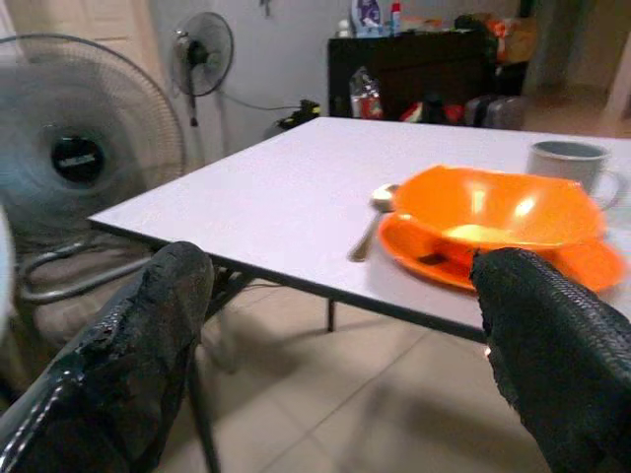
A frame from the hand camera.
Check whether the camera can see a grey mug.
yes

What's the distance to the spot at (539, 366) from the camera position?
7.3 cm

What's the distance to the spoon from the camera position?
44.7 cm

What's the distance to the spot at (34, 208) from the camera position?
84.1 cm

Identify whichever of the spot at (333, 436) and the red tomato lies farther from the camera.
I can't find the red tomato in this picture.

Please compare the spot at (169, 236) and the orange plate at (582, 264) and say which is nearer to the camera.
the orange plate at (582, 264)

